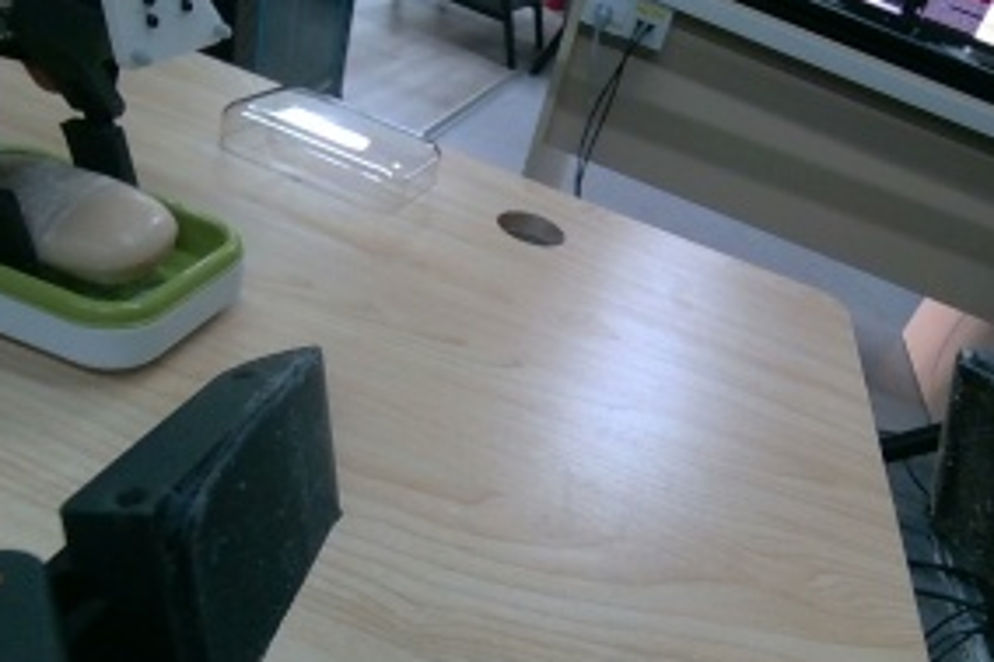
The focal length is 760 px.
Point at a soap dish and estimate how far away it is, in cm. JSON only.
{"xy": [288, 127], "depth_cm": 48.5}
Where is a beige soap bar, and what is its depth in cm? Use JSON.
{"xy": [103, 229], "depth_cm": 30.4}
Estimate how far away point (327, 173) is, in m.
0.485
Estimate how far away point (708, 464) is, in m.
0.372
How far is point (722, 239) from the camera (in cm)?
152.6
